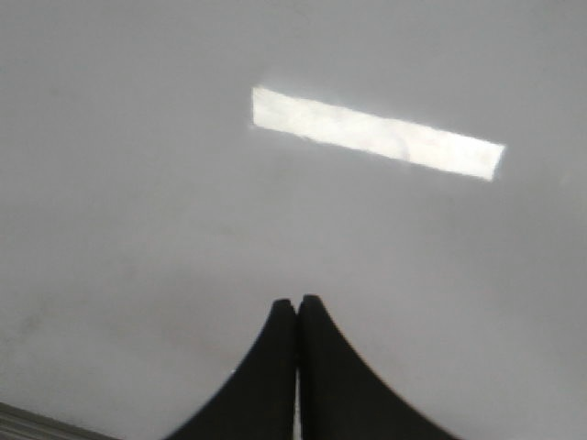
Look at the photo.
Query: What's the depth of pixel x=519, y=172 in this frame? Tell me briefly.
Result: Somewhere near 22.3 centimetres.
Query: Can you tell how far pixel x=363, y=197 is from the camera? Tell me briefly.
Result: Approximately 21.7 centimetres.
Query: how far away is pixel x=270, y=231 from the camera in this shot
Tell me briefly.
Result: Its depth is about 21.1 centimetres.
